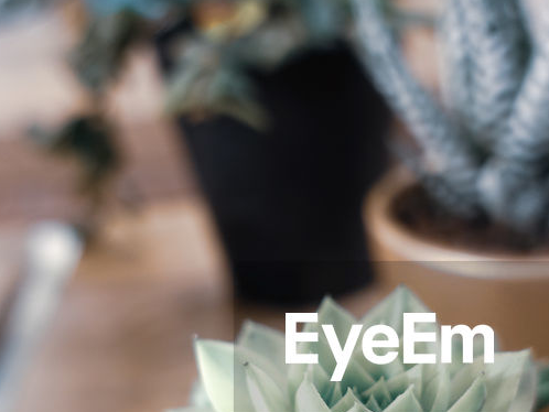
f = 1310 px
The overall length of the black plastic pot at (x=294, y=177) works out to 4 inches.
